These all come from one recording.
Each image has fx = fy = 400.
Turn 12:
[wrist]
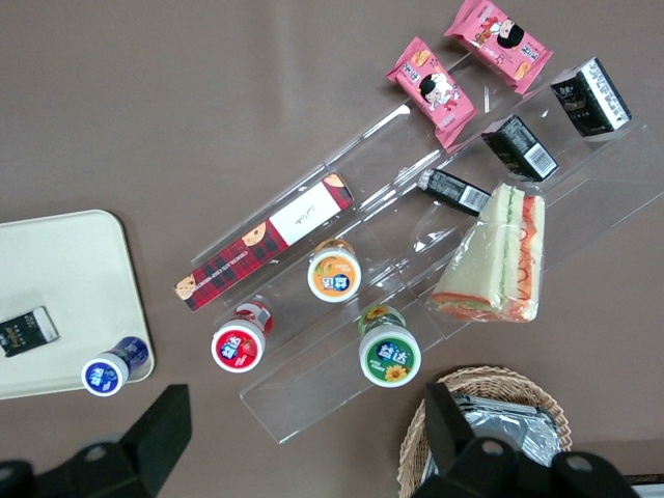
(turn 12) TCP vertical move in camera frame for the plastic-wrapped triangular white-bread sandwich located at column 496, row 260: up
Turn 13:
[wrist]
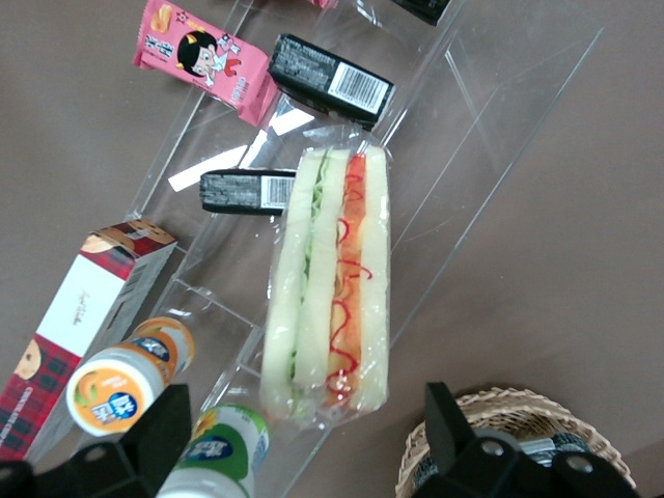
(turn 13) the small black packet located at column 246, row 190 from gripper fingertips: 139 millimetres
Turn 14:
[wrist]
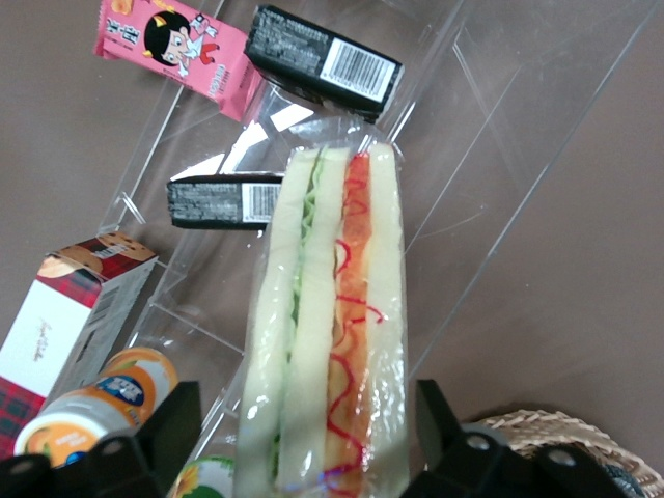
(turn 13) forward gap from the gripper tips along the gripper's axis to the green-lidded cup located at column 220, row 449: 58 millimetres
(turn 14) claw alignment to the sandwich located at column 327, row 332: 7 millimetres to the right, then 29 millimetres up
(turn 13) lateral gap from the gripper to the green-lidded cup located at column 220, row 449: 55 millimetres to the left
